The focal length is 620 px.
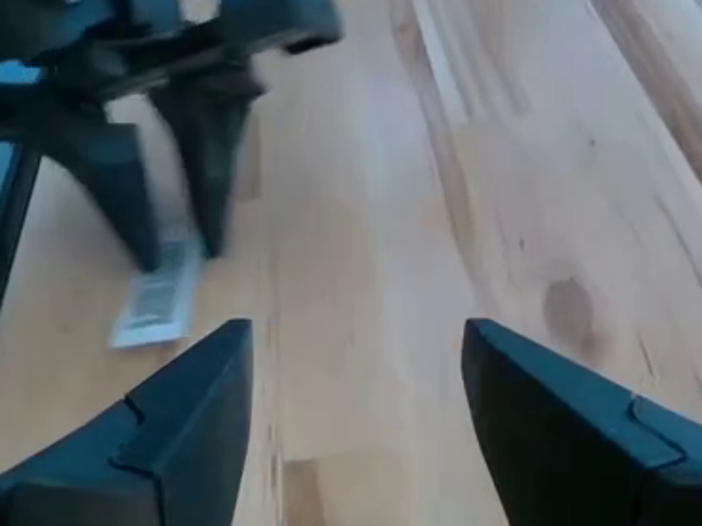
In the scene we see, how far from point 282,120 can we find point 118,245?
10.5cm

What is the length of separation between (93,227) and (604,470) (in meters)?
0.284

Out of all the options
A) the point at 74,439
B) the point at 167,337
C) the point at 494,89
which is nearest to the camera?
the point at 74,439

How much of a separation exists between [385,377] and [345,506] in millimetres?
47

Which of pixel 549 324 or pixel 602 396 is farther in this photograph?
pixel 549 324

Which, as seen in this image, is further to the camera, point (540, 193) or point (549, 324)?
point (540, 193)

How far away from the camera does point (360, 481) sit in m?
0.211

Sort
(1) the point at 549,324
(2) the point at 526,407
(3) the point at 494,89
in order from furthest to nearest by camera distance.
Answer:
(3) the point at 494,89 → (1) the point at 549,324 → (2) the point at 526,407

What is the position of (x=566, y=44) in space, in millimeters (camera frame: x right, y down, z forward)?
(107, -109, 309)

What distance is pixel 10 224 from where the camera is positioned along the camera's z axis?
31.1 cm

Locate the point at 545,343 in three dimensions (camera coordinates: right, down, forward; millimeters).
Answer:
(69, 29, 226)

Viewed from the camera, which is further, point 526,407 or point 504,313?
point 504,313

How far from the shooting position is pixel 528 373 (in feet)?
0.273

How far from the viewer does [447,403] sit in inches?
8.66

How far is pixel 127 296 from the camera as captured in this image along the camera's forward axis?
273 mm

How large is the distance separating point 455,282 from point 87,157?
16.2 cm

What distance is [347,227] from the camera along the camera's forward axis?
27.1 centimetres

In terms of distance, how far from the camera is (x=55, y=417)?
245 mm

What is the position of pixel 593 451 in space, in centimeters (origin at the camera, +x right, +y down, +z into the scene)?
(2.6, 2.0, 6.9)

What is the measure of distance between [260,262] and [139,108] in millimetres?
145

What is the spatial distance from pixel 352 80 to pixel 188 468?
0.935 feet

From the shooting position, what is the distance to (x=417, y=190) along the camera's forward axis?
0.903 ft

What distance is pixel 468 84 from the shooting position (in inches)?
12.08
